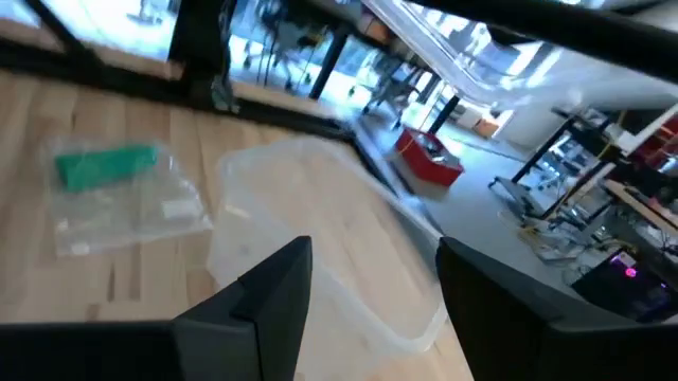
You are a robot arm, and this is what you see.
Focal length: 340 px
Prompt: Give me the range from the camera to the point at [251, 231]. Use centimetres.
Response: The point at [251, 231] sits about 48.1 cm away.

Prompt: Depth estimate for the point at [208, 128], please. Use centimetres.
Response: About 61.5 cm.

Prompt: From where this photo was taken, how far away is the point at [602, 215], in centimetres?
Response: 303.3 cm from the camera.

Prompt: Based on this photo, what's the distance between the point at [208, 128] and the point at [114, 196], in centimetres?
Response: I'd say 23.4 cm.

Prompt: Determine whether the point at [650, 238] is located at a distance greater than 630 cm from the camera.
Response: No.

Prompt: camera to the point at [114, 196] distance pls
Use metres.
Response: Roughly 0.417 m.

